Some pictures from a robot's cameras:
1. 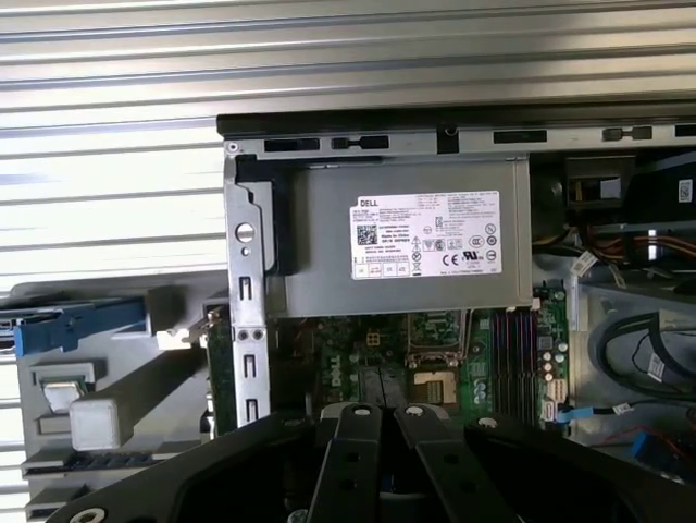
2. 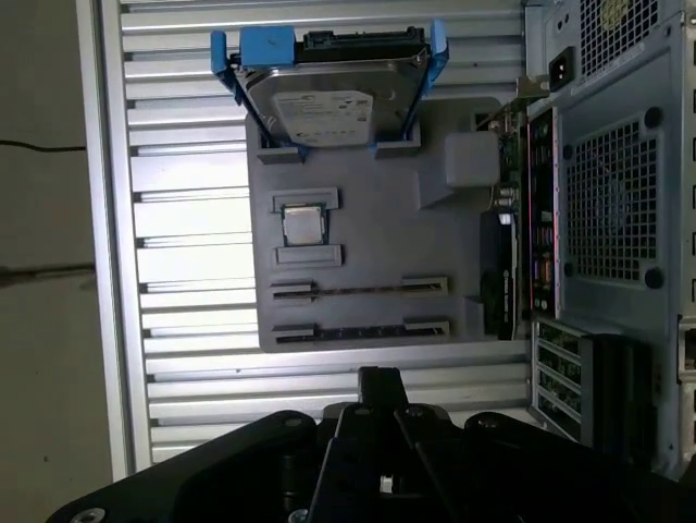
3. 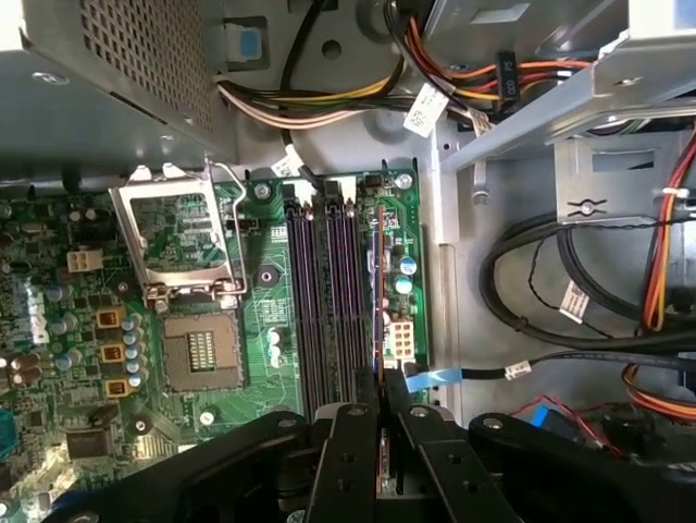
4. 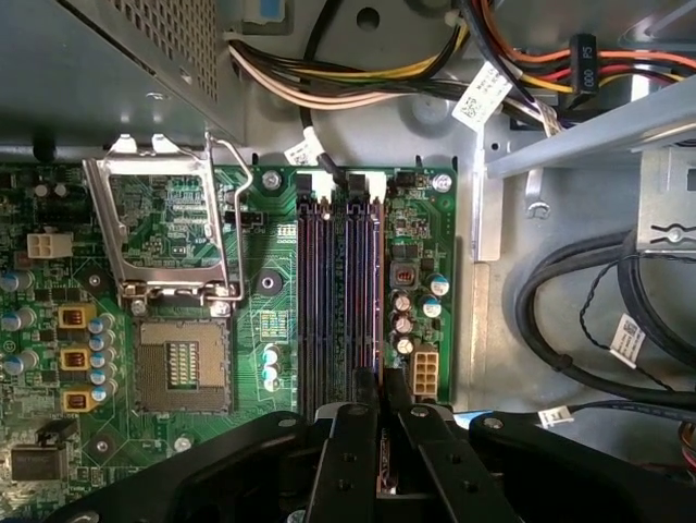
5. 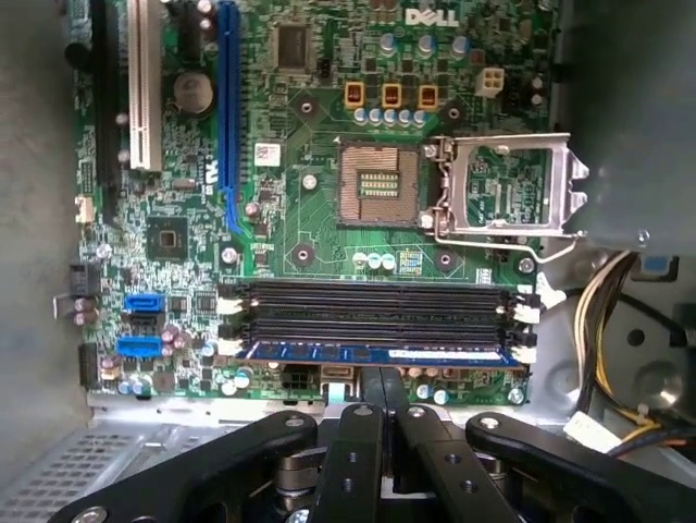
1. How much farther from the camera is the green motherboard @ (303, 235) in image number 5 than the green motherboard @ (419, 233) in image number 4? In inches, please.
1.6
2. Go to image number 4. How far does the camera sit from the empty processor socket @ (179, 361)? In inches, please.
7.4
